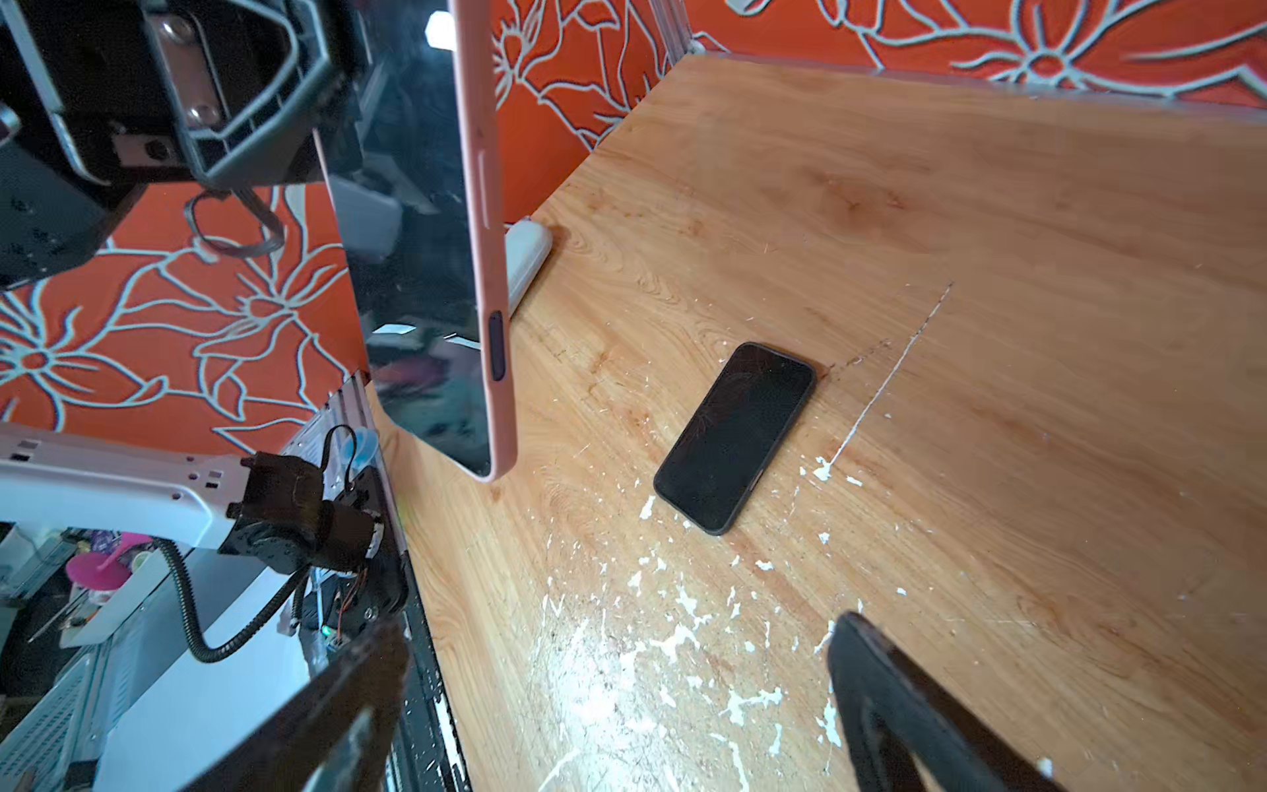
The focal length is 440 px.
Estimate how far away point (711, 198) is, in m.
0.522
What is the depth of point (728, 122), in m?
0.575
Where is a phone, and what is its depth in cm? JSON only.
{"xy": [732, 435], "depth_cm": 36.3}
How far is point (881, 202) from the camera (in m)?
0.411
